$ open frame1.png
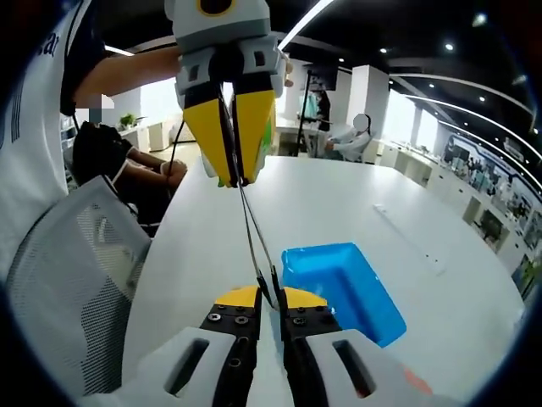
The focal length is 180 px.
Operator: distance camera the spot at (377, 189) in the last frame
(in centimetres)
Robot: 61.7
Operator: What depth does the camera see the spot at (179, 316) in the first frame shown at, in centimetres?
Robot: 17.9
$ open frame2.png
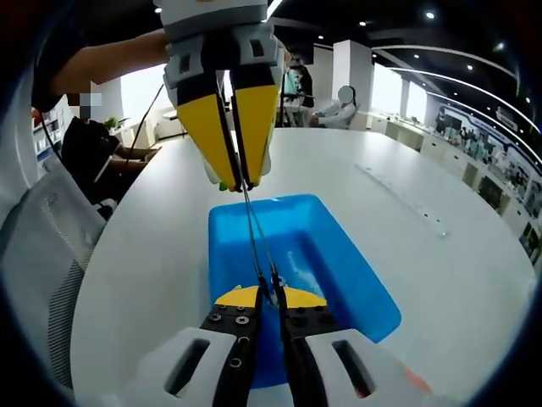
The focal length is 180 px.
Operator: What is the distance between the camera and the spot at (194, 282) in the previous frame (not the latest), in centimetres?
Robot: 23.0
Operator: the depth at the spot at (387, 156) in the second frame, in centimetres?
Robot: 52.9
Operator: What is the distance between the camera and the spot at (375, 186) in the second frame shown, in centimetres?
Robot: 34.1
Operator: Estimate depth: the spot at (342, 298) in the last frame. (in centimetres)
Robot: 14.7
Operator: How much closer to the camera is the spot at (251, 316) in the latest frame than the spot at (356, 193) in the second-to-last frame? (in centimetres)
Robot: 48.1
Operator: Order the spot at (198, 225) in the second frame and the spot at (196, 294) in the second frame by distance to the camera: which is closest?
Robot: spot at (196, 294) in the second frame
